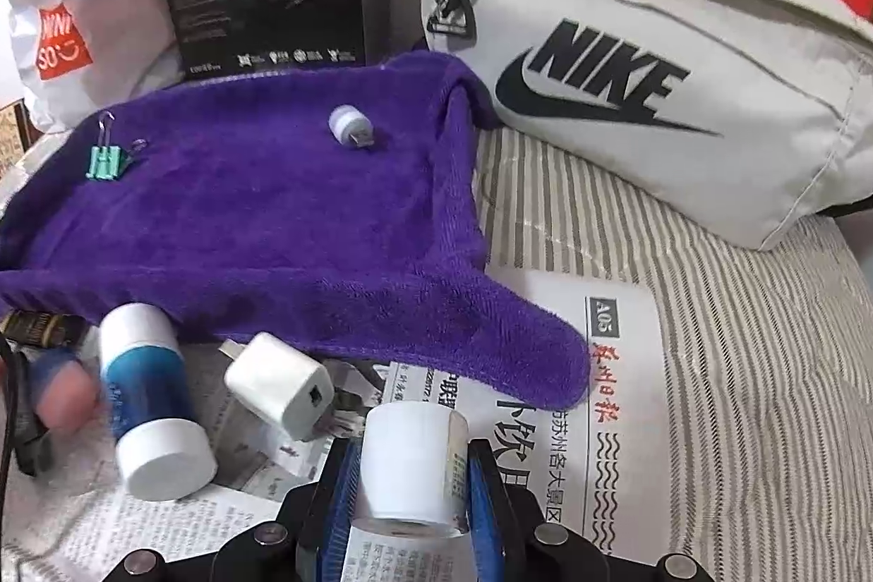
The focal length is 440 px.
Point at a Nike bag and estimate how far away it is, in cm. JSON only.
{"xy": [648, 72], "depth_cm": 18.1}
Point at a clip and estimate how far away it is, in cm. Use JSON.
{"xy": [106, 161], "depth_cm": 25.4}
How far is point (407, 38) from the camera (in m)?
0.39
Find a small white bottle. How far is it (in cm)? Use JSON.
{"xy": [413, 467], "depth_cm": 9.6}
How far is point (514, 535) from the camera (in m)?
0.07
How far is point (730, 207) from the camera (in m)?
0.20
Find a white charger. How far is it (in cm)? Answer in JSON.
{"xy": [279, 383], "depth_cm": 14.2}
